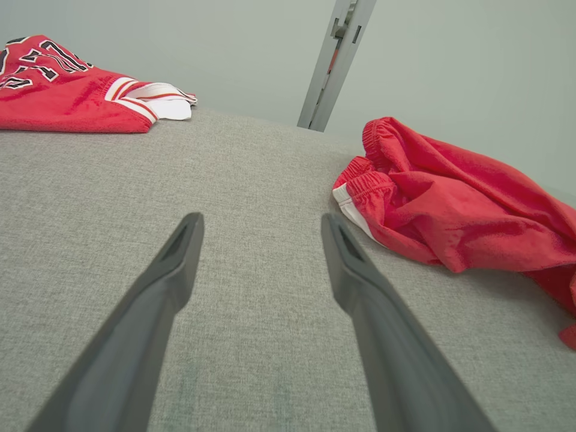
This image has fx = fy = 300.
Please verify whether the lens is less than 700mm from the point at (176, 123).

yes

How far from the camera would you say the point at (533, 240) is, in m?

0.230m from the camera.

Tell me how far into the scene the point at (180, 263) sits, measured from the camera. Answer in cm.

8.0cm or so.

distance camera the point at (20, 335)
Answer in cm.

I'd say 13.5cm.

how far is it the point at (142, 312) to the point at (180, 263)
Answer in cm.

Estimated: 1.8cm.

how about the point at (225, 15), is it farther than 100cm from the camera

no

